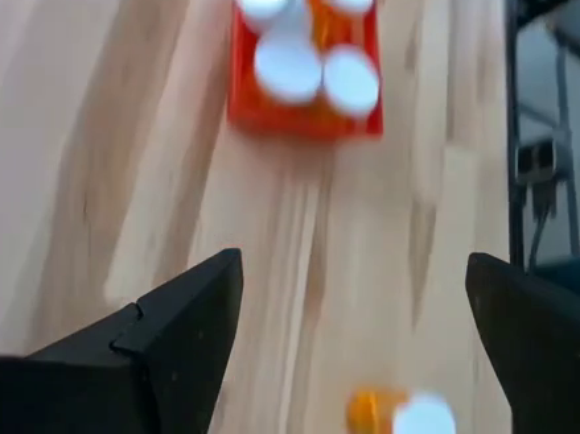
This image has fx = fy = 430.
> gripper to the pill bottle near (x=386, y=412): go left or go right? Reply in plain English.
Confirmed: right.
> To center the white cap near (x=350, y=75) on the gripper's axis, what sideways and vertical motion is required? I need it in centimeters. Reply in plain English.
You'd move 0.9 cm right and 3.5 cm up.
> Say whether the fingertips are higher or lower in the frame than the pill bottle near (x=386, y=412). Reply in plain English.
The fingertips are higher in the frame.
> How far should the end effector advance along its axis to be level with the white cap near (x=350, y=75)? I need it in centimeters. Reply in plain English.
The white cap near (x=350, y=75) is 21.1 cm ahead.
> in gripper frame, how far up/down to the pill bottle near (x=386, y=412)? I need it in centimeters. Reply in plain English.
It's 17.1 cm down.
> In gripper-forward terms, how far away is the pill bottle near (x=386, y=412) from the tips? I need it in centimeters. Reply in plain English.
11.9 cm or so.
